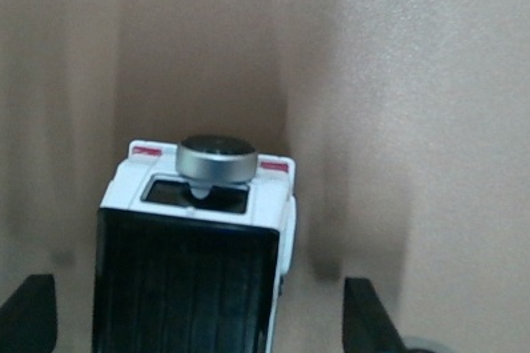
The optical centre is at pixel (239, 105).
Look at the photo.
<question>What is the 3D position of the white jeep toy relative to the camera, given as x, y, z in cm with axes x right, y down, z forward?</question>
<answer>(-1.1, 4.2, 11.9)</answer>
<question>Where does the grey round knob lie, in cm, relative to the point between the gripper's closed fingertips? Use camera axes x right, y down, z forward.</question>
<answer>(0.5, -4.7, -3.7)</answer>
